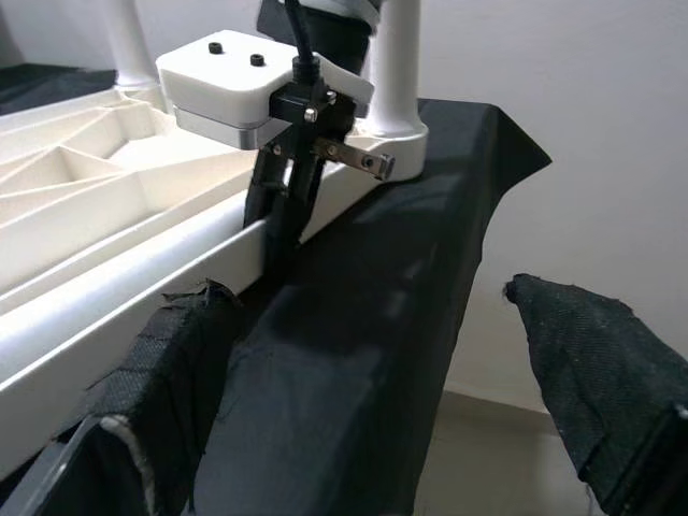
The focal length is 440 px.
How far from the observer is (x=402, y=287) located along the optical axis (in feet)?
0.839

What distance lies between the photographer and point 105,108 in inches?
16.06

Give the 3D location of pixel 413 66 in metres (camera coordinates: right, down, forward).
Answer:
(0.055, -0.153, 0.347)

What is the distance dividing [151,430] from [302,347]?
0.156m

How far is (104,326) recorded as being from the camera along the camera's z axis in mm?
160

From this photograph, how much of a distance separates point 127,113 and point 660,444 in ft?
1.496

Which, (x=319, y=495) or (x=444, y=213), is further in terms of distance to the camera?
(x=444, y=213)

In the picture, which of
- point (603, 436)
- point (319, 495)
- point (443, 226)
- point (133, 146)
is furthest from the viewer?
point (133, 146)

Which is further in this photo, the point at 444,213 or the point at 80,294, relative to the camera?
the point at 444,213

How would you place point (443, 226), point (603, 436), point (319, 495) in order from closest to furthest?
point (603, 436)
point (319, 495)
point (443, 226)

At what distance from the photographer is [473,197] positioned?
1.211 feet

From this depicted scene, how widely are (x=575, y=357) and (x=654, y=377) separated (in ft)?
0.053

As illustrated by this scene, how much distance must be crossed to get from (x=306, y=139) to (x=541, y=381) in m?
0.152

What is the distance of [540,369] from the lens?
3.56 inches

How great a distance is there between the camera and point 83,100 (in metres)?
0.423

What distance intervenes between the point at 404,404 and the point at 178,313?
0.514 feet

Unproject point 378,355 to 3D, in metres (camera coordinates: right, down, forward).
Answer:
(0.017, 0.048, 0.216)

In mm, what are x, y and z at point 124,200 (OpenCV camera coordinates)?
(-143, -37, 283)

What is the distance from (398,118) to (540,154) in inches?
9.35

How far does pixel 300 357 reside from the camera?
21.3 centimetres

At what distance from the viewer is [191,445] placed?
0.076 meters

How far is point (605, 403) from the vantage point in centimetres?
7.0
